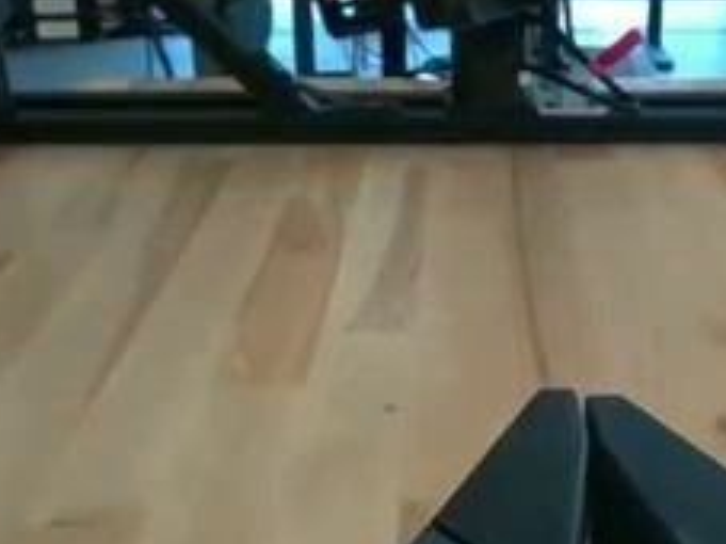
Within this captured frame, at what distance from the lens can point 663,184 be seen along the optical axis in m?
0.65

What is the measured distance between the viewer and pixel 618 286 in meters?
0.52

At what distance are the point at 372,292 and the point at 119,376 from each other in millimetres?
131

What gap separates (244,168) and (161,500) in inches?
14.55

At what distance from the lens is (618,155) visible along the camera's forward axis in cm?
71.2

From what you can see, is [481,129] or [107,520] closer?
[107,520]

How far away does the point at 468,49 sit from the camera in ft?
2.41

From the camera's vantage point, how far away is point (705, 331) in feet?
1.54

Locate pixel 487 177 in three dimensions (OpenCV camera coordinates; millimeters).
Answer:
(84, -62, 679)

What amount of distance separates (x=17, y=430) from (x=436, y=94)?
0.46m

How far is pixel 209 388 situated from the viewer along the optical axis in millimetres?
450

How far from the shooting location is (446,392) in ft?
1.43

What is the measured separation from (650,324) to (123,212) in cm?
32.7

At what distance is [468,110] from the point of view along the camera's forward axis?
0.75 m

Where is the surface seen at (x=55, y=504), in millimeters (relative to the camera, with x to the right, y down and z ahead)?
(-106, 81, 382)

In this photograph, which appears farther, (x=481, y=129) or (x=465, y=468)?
(x=481, y=129)

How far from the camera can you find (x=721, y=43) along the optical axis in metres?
3.84

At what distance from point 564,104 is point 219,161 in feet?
0.82

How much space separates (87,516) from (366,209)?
300 mm

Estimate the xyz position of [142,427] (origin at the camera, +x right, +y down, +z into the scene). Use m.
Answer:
(-0.085, 0.061, 0.425)
